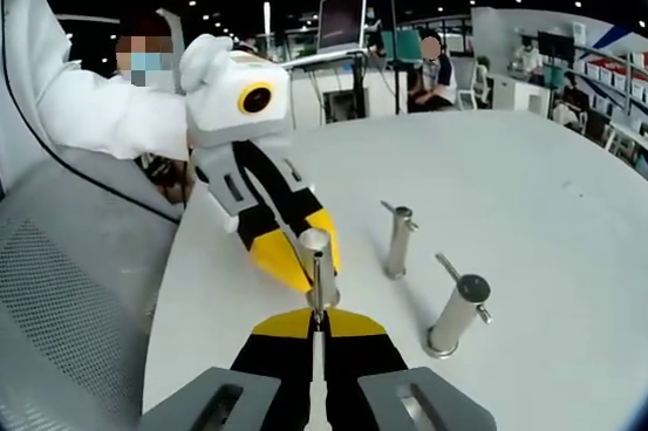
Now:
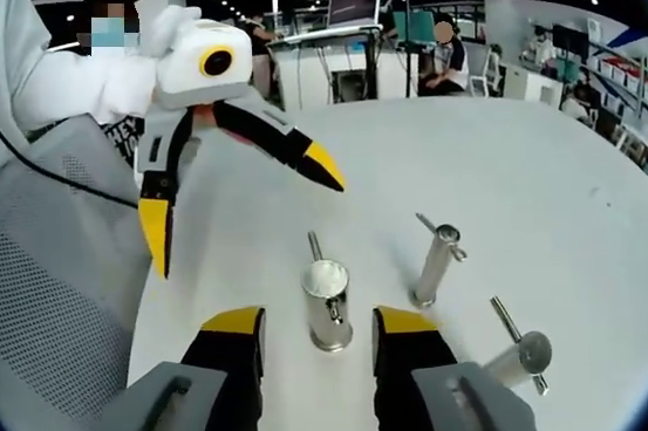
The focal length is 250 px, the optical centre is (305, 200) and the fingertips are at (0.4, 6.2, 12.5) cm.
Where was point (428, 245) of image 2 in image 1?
[390, 224]
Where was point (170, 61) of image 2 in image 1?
[206, 97]
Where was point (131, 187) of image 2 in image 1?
[151, 195]
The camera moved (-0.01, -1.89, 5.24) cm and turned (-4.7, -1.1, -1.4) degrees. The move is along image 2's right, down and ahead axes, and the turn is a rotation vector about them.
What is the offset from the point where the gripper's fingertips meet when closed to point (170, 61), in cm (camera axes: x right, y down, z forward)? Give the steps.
Match in image 1: (206, 97)
Lens distortion: too large to triangulate
Depth ≈ 13.5 cm
Right of the camera ≈ -9.3 cm
Down from the camera ≈ -9.6 cm
From the fingertips = (right, down, depth) − fingertips = (-9.3, -9.6, 13.5) − (0.4, 6.2, 12.5) = (-9.7, -15.8, 1.0) cm
If I closed now, would that point be between the fingertips? no
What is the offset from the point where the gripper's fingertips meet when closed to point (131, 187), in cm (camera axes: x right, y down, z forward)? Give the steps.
Match in image 1: (151, 195)
Lens distortion: too large to triangulate
Depth ≈ 23.9 cm
Right of the camera ≈ -20.1 cm
Down from the camera ≈ -1.4 cm
From the fingertips = (right, down, depth) − fingertips = (-20.1, -1.4, 23.9) − (0.4, 6.2, 12.5) = (-20.5, -7.6, 11.4) cm
If I closed now, would that point be between the fingertips? no
